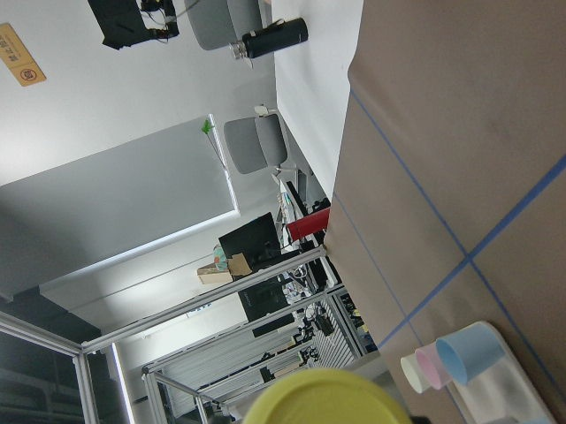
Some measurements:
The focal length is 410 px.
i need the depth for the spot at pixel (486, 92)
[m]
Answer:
Seen from the camera, the spot at pixel (486, 92) lies at a depth of 0.48 m.
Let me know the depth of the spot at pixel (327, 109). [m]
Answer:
Looking through the camera, the spot at pixel (327, 109) is about 1.27 m away.
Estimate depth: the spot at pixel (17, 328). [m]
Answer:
The camera is separated from the spot at pixel (17, 328) by 1.05 m.
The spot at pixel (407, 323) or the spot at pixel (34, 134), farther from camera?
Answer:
Between the spot at pixel (407, 323) and the spot at pixel (34, 134), the one lying at greater depth is the spot at pixel (34, 134).
